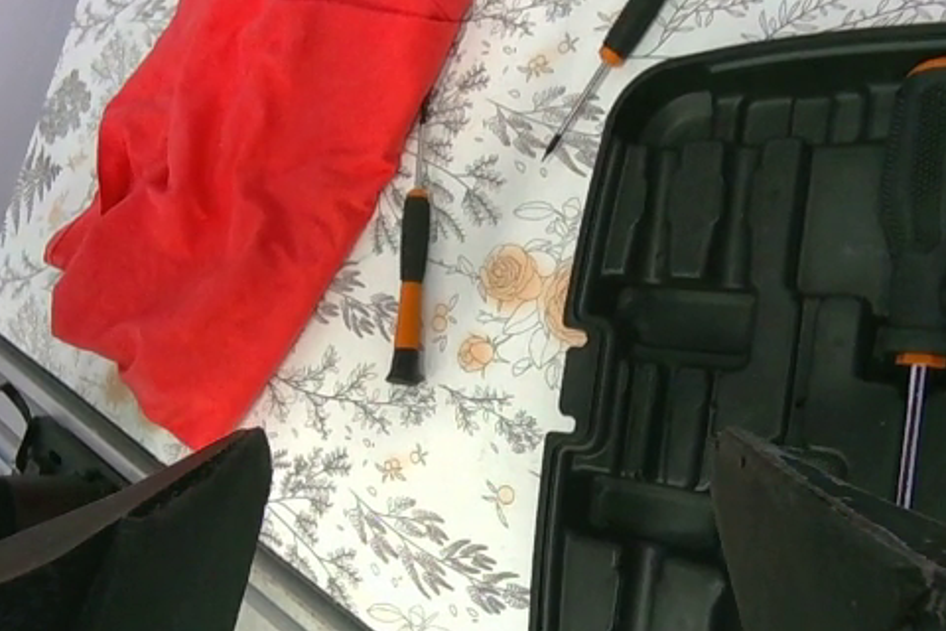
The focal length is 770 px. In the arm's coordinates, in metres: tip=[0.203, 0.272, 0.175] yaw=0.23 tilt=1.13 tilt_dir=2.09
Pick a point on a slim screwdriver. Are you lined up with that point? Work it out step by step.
Slim screwdriver: at (414, 275)
Spot straight below the gripper: (730, 467)
Offset right in the image ≈ -0.140 m
Offset up in the image ≈ 0.093 m
Image right, in the arm's axes = (cos(yaw), sin(yaw)) = (cos(0.23), sin(0.23)) = (0.974, 0.228)
Image up, in the arm's axes = (-sin(yaw), cos(yaw)) = (-0.228, 0.974)
Move = offset right · image right + offset up · image up = -0.140 · (0.974, 0.228) + 0.093 · (-0.228, 0.974) = (-0.158, 0.059) m
Target = tip + move = (0.203, 0.272) + (-0.158, 0.059) = (0.045, 0.331) m
Length of the move = √((-0.158)² + 0.059²) = 0.169 m
Lined up (within 0.02 m)? 0.169 ≥ 0.02, so no
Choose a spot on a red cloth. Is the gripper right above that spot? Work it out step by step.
Red cloth: at (269, 127)
Spot straight below the gripper: (730, 467)
Offset right in the image ≈ -0.222 m
Offset up in the image ≈ 0.181 m
Image right, in the arm's axes = (cos(yaw), sin(yaw)) = (cos(0.23), sin(0.23)) = (0.974, 0.228)
Image up, in the arm's axes = (-sin(yaw), cos(yaw)) = (-0.228, 0.974)
Move = offset right · image right + offset up · image up = -0.222 · (0.974, 0.228) + 0.181 · (-0.228, 0.974) = (-0.257, 0.126) m
Target = tip + move = (0.203, 0.272) + (-0.257, 0.126) = (-0.054, 0.398) m
Length of the move = √((-0.257)² + 0.126²) = 0.286 m
Lined up (within 0.02 m)? 0.286 ≥ 0.02, so no
